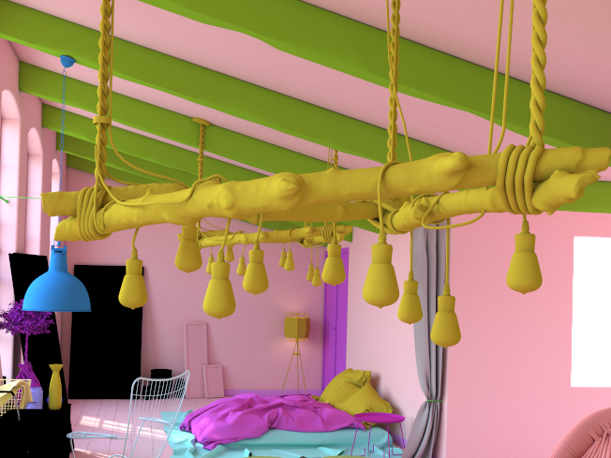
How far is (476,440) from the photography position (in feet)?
28.7

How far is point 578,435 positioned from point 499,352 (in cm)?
664

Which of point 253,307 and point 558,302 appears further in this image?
point 253,307

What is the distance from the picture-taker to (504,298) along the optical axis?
8.91 metres

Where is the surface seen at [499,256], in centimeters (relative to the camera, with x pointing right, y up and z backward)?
(207, -29, -893)

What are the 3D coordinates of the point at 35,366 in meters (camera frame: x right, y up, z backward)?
(-2.78, -1.41, -8.42)

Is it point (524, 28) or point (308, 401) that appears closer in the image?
point (524, 28)

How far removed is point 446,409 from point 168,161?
15.3ft

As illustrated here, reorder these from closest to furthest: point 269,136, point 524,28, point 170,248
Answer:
point 524,28 < point 269,136 < point 170,248

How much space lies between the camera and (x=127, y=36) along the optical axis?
651 cm

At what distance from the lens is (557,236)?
29.8 feet

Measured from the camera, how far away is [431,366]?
8795 mm

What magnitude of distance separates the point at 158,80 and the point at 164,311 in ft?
26.3

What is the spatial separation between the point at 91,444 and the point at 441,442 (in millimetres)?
4083

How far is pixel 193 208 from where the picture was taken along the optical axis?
8.41 feet

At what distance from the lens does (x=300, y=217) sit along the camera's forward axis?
3.35 metres

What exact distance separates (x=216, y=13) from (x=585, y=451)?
128 inches

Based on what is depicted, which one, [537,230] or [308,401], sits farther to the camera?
[308,401]

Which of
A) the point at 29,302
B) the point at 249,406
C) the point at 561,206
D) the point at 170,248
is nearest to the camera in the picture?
the point at 29,302

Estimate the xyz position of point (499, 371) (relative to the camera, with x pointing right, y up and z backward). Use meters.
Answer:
(2.07, -1.52, -8.85)

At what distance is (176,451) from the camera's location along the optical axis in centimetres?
919

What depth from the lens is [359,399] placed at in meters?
10.4

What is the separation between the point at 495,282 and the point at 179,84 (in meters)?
4.14
